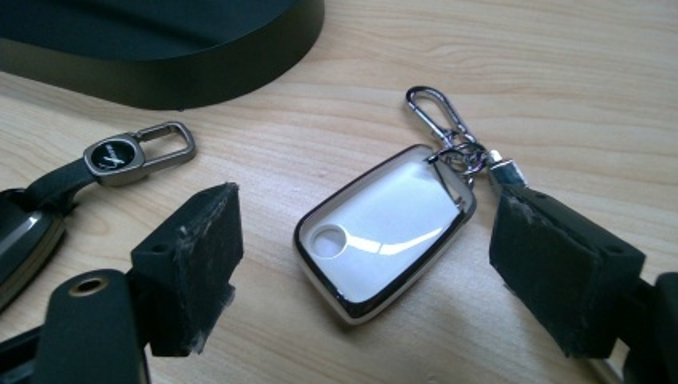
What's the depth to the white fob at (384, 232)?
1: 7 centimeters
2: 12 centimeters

2: 12 centimeters

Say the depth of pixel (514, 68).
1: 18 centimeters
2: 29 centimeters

1: 18 centimeters

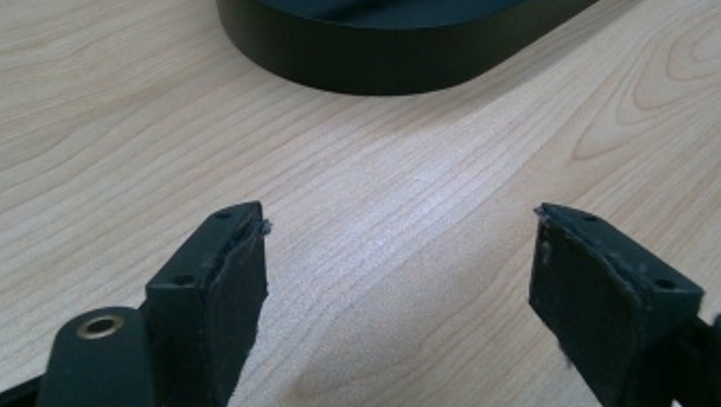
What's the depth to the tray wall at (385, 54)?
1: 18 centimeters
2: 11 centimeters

1: 18 centimeters

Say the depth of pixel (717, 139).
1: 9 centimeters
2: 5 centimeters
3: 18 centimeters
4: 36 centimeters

3: 18 centimeters

